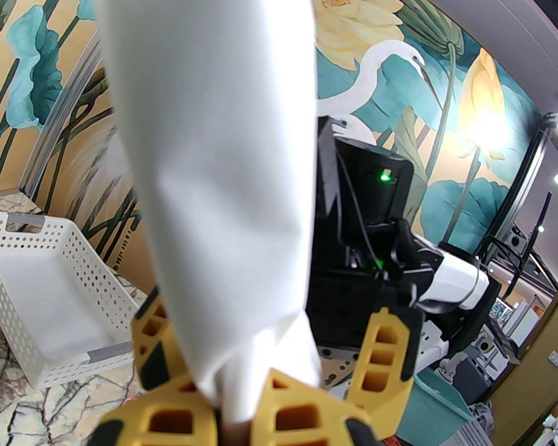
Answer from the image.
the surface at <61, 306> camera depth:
46.2 cm
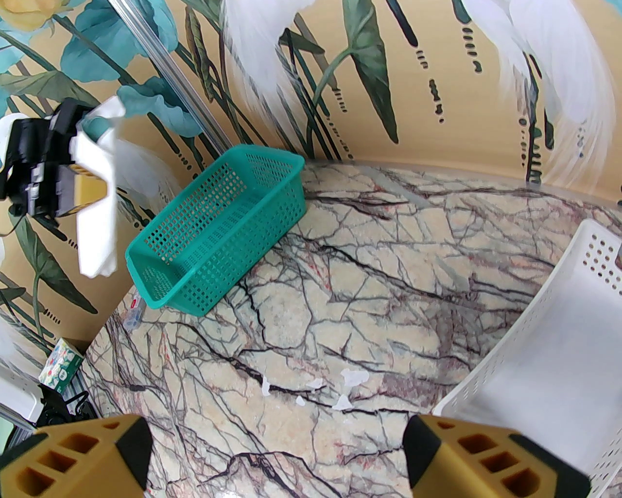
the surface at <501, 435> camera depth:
5.9 cm
